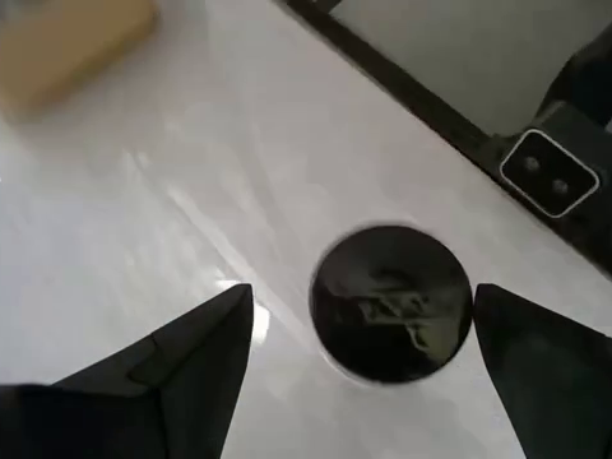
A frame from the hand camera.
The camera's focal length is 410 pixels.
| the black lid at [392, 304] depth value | 10.4 centimeters. |
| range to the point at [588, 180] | 19.0 centimeters. |
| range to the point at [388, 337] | 10.1 centimeters. |
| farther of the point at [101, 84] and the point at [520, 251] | The point at [101, 84]. |
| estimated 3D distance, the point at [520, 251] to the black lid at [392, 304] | 15.6 centimeters. |
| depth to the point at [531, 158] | 20.7 centimeters. |
